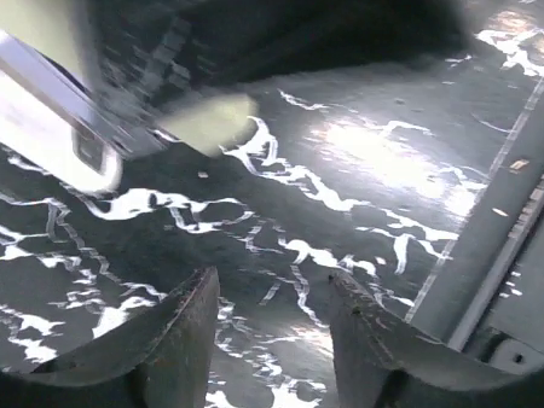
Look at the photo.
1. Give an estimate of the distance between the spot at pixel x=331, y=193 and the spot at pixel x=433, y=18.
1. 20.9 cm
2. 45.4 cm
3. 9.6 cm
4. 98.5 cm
1
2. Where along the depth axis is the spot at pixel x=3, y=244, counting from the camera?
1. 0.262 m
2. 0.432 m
1
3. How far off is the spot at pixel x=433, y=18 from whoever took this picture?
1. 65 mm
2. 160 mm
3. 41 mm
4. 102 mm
1
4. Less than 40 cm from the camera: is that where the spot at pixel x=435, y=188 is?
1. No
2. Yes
2
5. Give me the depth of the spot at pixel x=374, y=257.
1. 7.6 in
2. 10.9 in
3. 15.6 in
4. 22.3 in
2
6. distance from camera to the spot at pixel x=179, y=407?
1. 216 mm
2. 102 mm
2
